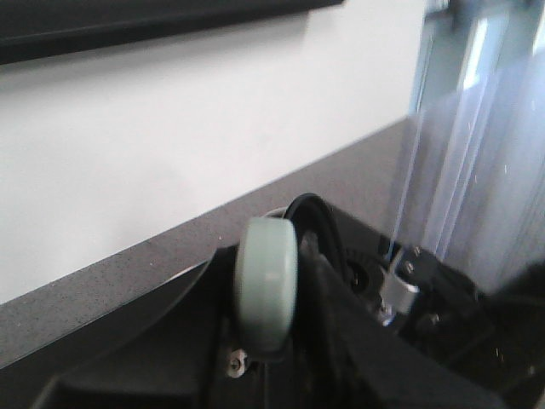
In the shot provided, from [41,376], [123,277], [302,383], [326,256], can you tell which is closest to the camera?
[302,383]

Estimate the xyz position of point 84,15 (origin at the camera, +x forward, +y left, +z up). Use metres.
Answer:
(0.408, 0.183, 0.165)

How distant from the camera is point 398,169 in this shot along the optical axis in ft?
2.863

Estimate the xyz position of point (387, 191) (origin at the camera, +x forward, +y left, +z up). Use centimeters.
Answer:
(80.1, -21.8, -1.1)

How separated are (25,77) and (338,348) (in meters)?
0.480

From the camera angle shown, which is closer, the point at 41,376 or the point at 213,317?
the point at 213,317

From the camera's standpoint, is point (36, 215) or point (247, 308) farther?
point (36, 215)

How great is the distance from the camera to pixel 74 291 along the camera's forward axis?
22.13 inches

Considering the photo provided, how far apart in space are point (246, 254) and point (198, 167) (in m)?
0.582

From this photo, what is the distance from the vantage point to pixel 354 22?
0.800 meters

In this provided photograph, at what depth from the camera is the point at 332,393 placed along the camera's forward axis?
72 mm

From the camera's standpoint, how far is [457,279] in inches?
12.96

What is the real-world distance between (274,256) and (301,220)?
0.122 meters

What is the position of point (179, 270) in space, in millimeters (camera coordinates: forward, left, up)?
(605, 136, -122)

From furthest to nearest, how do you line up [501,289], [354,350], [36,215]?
[36,215] > [501,289] > [354,350]

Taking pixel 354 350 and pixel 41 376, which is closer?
pixel 354 350

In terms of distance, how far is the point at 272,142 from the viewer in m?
0.776

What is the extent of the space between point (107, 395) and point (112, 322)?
20.47 inches

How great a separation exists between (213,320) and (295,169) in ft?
2.578

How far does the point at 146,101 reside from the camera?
0.555m

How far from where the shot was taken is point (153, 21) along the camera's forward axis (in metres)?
0.442

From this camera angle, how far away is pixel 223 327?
9.0 centimetres
